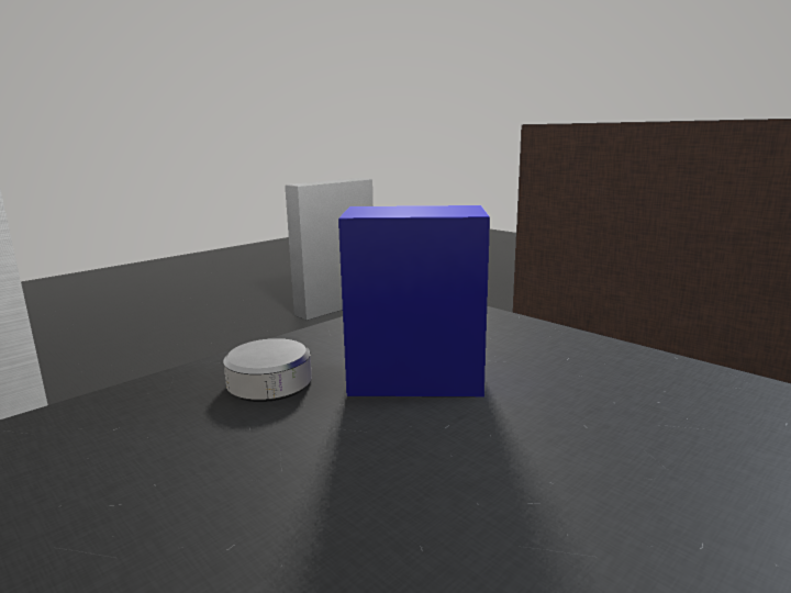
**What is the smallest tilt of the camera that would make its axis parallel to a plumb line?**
73°

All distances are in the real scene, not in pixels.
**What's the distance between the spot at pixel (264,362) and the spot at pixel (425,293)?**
0.169 m

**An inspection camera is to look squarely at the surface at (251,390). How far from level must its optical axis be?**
0°

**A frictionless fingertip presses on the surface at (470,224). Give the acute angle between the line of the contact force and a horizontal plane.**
0°

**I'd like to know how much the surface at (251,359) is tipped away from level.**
0°

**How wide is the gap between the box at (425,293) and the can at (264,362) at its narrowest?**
0.039 m

